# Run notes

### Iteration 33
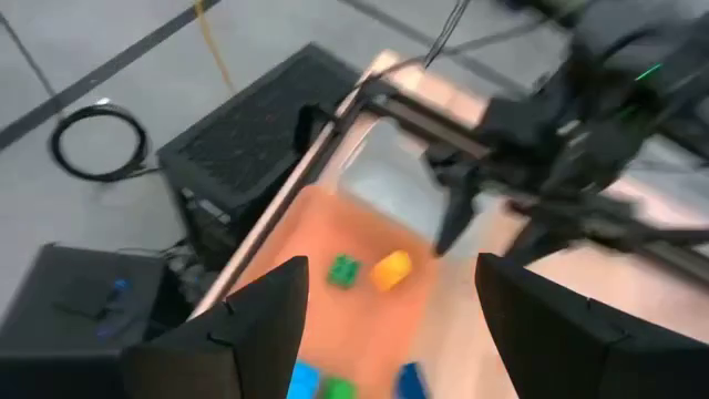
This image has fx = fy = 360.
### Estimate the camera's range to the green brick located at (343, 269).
17.3 inches.

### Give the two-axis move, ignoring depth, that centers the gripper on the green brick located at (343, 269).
Left by 1.1 inches, down by 6.7 inches.


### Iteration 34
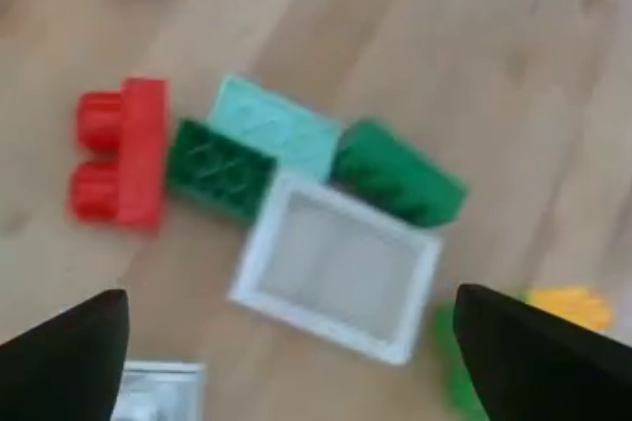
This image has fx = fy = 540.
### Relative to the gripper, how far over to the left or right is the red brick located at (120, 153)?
Left by 2.3 inches.

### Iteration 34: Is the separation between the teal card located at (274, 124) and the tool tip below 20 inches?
Yes.

